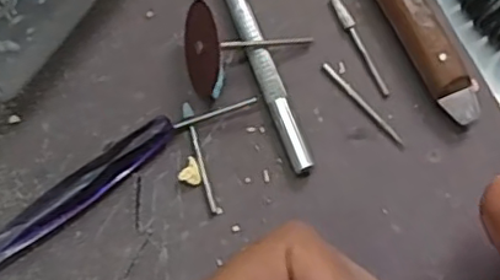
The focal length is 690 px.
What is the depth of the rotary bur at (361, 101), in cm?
25.9
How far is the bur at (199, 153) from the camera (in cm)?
25.4
